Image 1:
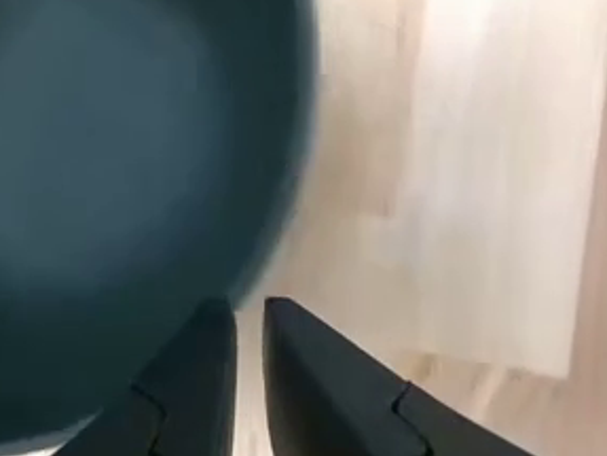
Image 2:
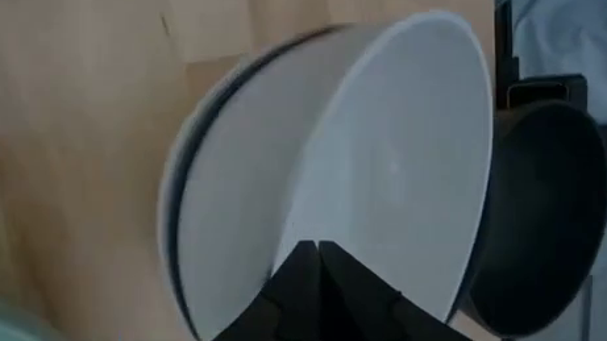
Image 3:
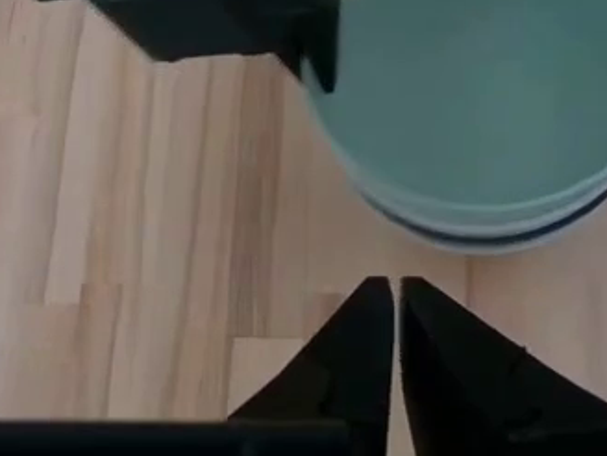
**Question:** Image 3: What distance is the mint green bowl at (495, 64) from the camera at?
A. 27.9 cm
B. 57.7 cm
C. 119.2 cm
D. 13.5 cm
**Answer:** A

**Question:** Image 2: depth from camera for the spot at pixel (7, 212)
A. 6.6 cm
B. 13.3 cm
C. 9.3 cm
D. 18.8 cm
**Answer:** D

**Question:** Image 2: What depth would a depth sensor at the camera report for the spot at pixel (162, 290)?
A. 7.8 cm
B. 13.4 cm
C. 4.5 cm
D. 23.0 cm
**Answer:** D

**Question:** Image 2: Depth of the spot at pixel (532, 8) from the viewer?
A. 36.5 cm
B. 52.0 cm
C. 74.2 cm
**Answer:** C

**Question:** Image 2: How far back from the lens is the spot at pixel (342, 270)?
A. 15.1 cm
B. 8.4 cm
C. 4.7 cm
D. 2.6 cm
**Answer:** B

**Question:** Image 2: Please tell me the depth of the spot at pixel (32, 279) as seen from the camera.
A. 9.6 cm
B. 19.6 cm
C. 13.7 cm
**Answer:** B

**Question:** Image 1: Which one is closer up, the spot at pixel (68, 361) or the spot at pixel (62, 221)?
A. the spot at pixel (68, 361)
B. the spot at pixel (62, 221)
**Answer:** A

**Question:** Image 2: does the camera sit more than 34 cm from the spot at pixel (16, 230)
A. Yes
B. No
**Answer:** B

